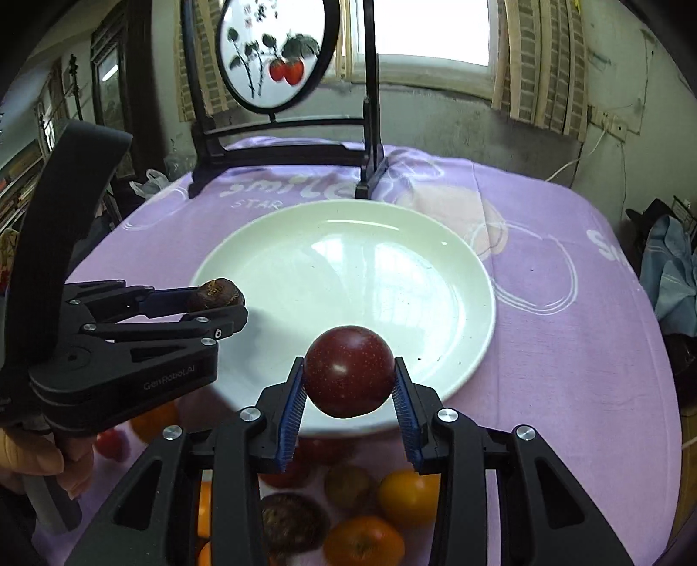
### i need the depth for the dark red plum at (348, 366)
9.7 cm

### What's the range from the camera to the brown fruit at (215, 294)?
16.4 cm

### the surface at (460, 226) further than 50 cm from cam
no

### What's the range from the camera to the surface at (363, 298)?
23.1 cm

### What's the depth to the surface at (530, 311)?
20.8 cm

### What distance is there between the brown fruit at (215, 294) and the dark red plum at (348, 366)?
11.6 cm

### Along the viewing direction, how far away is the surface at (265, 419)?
7.3 cm

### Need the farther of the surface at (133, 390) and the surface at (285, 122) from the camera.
the surface at (285, 122)

